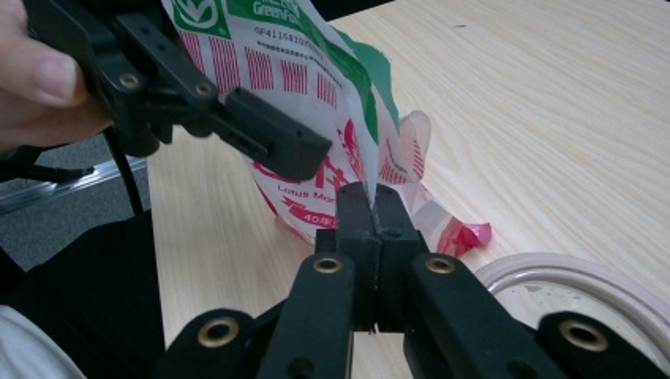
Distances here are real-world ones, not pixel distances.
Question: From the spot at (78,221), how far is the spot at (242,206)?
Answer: 111.5 centimetres

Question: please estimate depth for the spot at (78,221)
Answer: 109.4 centimetres

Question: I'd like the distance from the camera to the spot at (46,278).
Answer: 28.6 centimetres

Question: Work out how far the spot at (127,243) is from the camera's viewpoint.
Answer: 31.1 centimetres

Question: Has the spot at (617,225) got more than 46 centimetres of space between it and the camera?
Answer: no

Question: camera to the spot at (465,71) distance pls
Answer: 35.4 centimetres

